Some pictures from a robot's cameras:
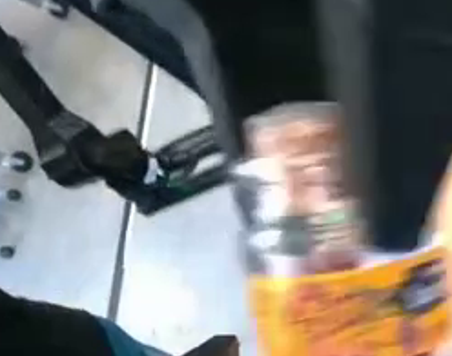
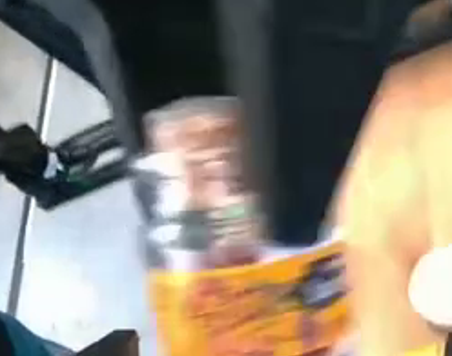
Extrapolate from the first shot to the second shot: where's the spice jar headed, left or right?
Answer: left
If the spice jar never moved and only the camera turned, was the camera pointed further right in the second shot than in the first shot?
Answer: yes
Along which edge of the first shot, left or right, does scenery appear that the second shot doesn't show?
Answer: left
